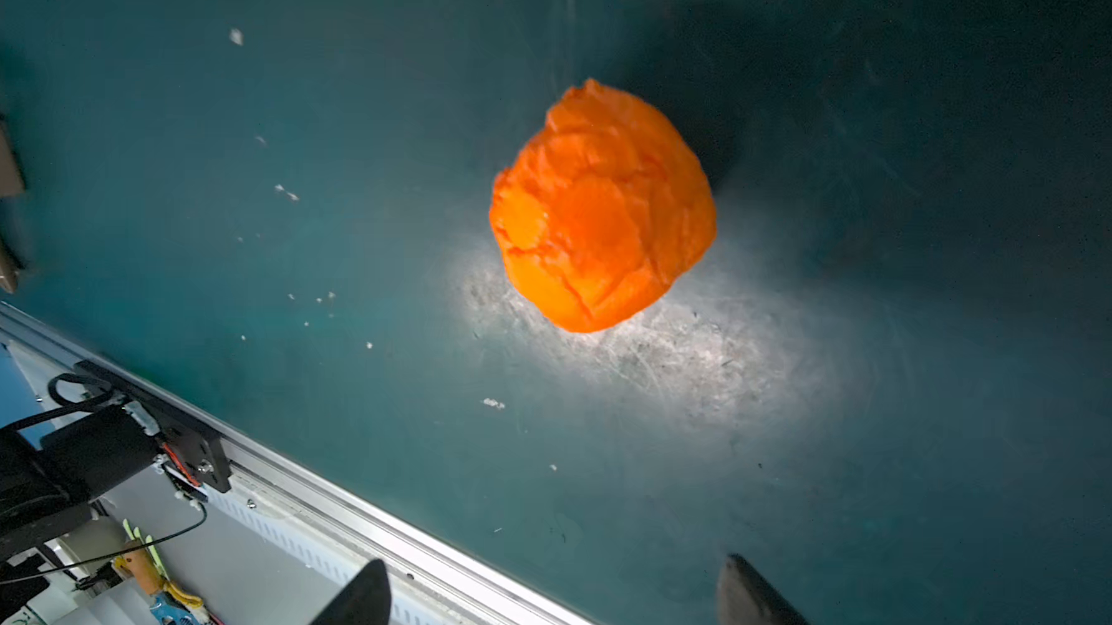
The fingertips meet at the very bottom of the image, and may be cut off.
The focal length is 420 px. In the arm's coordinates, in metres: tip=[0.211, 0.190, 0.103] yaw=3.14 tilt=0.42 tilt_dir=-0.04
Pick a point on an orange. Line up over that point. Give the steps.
Orange: at (604, 203)
Spot straight below the gripper: (641, 385)
Error right in the image ≈ -0.004 m
Error up in the image ≈ 0.073 m
Image right, in the arm's axes = (cos(yaw), sin(yaw)) = (cos(3.14), sin(3.14)) = (-1.000, 0.002)
Image up, in the arm's axes = (-sin(yaw), cos(yaw)) = (-0.002, -1.000)
Move = error right × image right + error up × image up = -0.004 × (-1.000, 0.002) + 0.073 × (-0.002, -1.000) = (0.004, -0.073) m
Goal = tip + move = (0.211, 0.190) + (0.004, -0.073) = (0.215, 0.117) m
Distance to move = √(0.004² + (-0.073)²) = 0.073 m
Lined up already (within 0.02 m)? 0.073 ≥ 0.02, so no
